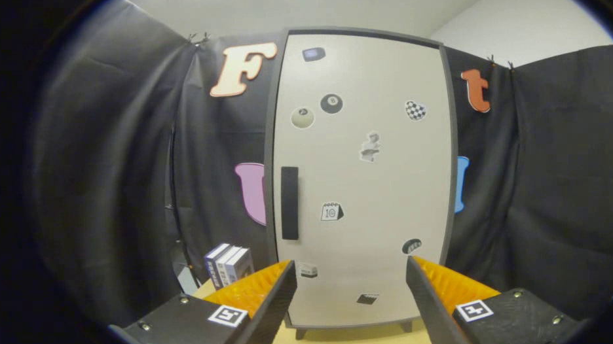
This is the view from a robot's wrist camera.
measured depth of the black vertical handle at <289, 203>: 15.2 in.
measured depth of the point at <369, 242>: 15.1 in.
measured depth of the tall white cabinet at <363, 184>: 14.9 in.
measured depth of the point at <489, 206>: 28.5 in.
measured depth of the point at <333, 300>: 15.8 in.
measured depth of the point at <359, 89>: 14.6 in.
